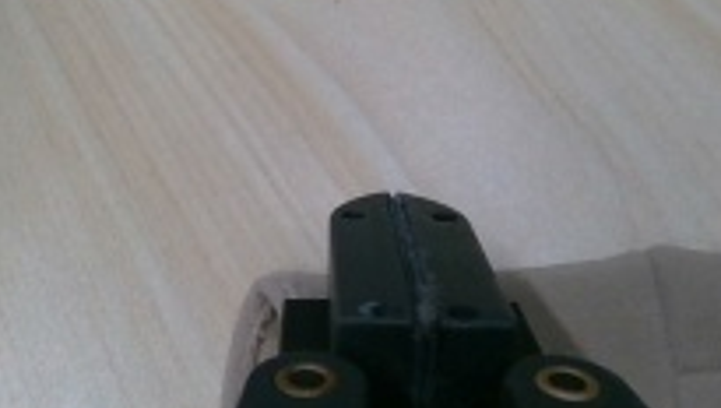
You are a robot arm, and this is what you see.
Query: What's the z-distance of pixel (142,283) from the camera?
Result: 124 millimeters.
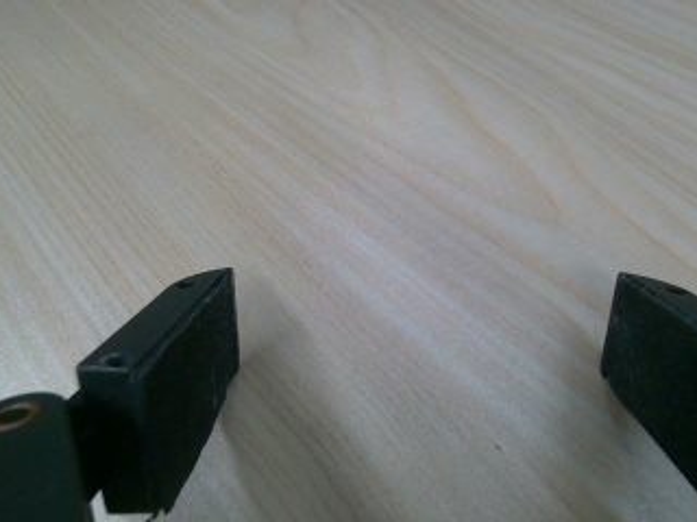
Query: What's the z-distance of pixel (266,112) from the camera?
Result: 142 millimeters.
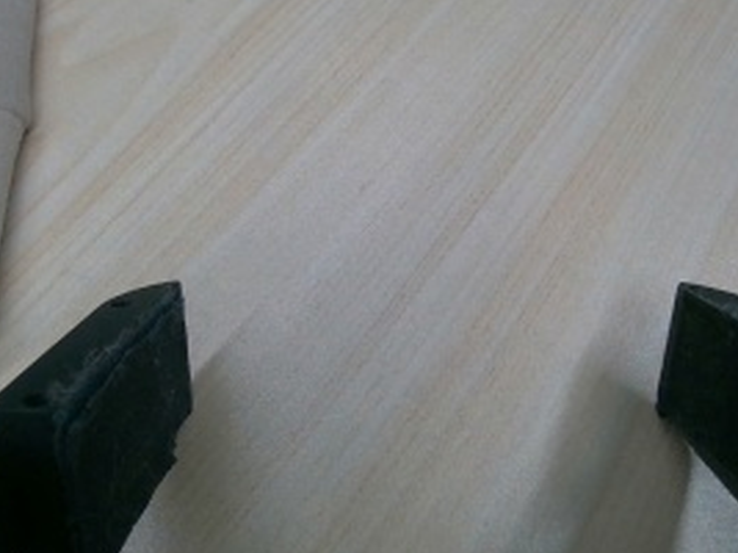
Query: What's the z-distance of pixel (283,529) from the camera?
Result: 97 millimeters.
